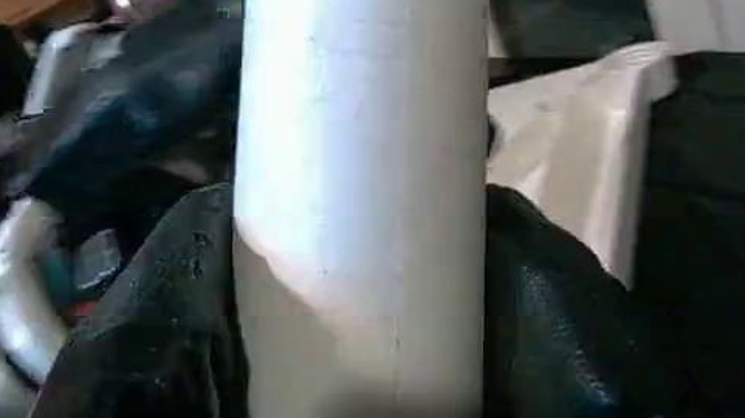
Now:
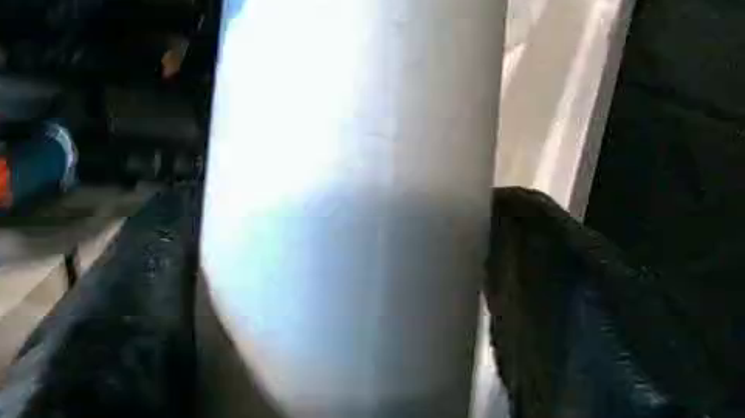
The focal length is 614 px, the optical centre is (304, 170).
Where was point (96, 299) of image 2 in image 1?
on the gripper
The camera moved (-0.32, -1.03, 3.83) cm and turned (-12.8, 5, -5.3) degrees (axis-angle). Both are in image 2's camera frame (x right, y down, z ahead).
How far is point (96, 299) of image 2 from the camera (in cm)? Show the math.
In image 1: it moves with the camera, so can't triangulate
Depth by eye ≈ 7.3 cm
